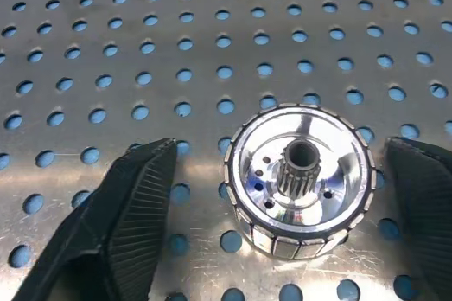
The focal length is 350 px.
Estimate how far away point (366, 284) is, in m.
0.10
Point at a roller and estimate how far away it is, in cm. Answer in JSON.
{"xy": [299, 181], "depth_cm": 8.9}
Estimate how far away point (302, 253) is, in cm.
9.2
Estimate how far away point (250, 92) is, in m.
0.13
